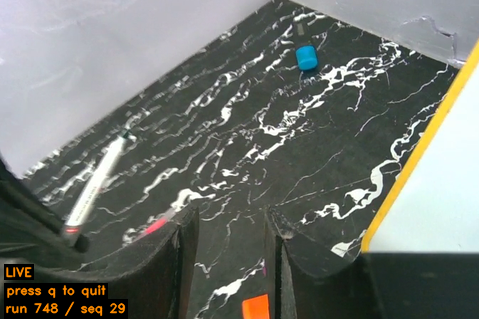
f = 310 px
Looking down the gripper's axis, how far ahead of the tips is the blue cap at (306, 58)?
Roughly 31.0 cm.
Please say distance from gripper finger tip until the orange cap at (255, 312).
Roughly 15.4 cm.
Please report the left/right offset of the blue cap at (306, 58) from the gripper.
Right: 9.6 cm.
